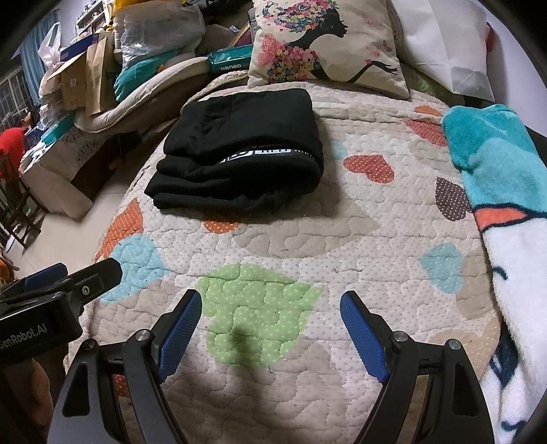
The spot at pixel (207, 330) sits 13.9 centimeters from the camera.
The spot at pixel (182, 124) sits 22.5 centimeters from the camera.
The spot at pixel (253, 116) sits 20.5 centimeters from the camera.
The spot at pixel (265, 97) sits 23.7 centimeters from the camera.
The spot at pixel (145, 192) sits 20.8 centimeters from the camera.
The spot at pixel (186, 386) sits 11.3 centimeters from the camera.
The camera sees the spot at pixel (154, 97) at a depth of 44.1 centimeters.
